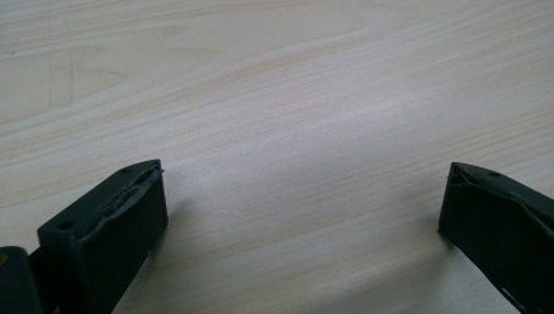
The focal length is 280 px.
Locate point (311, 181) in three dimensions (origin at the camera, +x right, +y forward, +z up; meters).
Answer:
(0.014, 0.115, -0.010)

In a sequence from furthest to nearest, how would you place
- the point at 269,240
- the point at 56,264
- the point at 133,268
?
1. the point at 269,240
2. the point at 133,268
3. the point at 56,264

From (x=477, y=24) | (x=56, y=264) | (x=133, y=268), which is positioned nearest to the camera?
(x=56, y=264)

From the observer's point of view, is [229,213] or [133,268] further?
[229,213]

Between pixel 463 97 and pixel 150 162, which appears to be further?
pixel 463 97

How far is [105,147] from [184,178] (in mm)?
38

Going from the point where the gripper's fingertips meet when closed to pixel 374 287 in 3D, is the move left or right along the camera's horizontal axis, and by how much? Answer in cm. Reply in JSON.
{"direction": "right", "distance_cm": 2.5}

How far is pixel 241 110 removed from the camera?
127 mm

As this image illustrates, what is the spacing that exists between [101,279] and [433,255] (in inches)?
4.12

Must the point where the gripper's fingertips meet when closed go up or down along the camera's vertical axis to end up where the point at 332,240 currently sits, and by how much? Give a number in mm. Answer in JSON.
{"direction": "down", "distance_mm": 23}

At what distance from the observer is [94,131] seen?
0.400ft

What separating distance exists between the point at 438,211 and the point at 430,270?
0.075 feet

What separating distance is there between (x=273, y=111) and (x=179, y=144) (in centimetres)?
4.3

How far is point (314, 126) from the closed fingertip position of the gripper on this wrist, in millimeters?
25

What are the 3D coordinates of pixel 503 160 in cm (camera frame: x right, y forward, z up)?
(9.6, 11.9, -0.1)

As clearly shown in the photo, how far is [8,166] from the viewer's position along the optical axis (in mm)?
115

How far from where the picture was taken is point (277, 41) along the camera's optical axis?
0.475 feet

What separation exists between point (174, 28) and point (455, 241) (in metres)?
0.157

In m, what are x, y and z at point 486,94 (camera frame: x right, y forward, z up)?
(0.098, 0.131, 0.029)

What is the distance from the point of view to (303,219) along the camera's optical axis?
4.28 inches

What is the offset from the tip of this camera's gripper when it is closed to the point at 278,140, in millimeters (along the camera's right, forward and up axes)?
(-9, 9, 15)

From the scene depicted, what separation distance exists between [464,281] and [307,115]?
0.086 meters

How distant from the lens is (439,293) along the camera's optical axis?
0.098 meters

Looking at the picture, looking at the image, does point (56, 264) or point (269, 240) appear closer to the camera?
point (56, 264)

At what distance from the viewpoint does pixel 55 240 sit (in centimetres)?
5.2

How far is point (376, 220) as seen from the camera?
0.109 m

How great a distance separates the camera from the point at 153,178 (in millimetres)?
80
